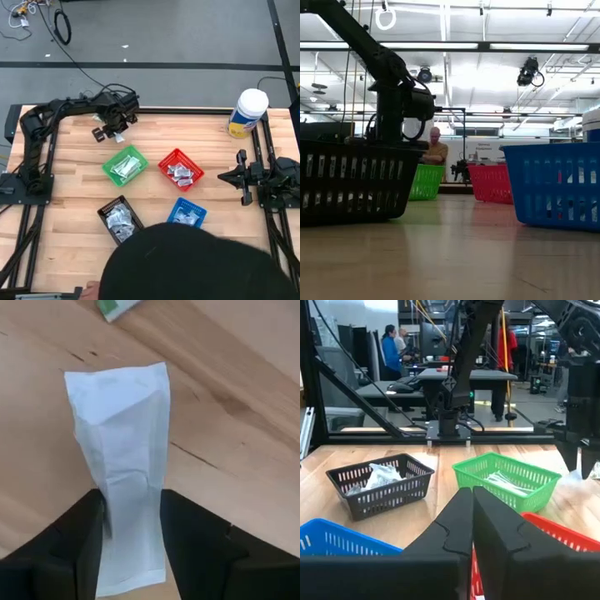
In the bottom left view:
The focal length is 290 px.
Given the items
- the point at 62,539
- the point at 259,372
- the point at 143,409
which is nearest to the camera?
the point at 62,539

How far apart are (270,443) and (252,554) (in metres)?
0.08

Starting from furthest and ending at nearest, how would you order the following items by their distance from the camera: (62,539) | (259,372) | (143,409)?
(259,372)
(143,409)
(62,539)

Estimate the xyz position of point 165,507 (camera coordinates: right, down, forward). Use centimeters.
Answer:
(0.5, 1.9, 9.9)

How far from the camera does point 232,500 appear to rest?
0.14 metres

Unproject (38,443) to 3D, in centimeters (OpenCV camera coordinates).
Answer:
(-4.8, -0.3, 11.9)

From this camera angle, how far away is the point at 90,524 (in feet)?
0.24

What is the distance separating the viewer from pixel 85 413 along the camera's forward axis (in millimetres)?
100

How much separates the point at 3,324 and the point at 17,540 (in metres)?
0.10

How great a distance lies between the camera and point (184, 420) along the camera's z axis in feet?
0.42

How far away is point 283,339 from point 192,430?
0.05m

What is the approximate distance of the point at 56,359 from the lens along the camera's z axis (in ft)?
0.36

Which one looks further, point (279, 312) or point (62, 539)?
point (279, 312)

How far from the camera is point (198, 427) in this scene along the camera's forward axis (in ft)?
0.42

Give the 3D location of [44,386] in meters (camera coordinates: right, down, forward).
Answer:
(-0.043, -0.026, 0.113)

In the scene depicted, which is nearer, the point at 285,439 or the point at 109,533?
the point at 109,533

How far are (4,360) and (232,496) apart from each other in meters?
0.12

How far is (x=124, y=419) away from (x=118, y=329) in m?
0.04

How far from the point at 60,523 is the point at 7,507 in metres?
0.07

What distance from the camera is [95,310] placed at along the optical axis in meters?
0.11

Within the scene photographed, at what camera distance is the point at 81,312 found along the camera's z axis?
0.353ft

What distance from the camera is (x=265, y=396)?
0.13 metres

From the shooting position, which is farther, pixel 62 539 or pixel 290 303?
pixel 290 303
